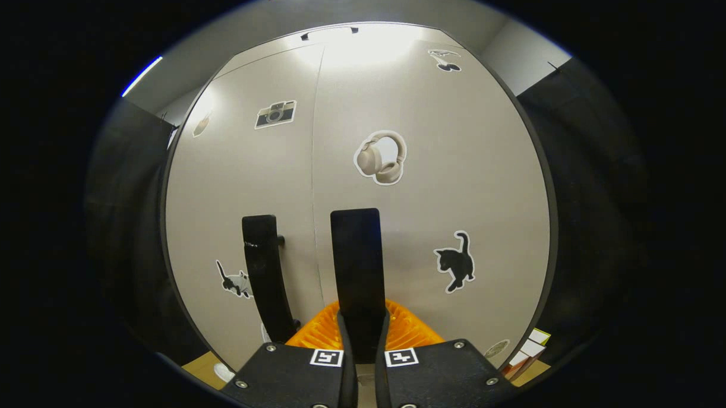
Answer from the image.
In this photo, of pixel 359,242 and pixel 220,237, the more distant one is pixel 220,237.
Pixel 295,229 is farther from the camera than pixel 375,327 by 58 millimeters.
The z-distance from the camera to pixel 443,303 is 137 millimeters.
Measured point to point, pixel 359,242 and pixel 375,327 are 66 millimeters apart.
In camera coordinates, pixel 412,224 has a depth of 149 millimeters.
The distance from the camera to pixel 281,117 is 171 millimeters.
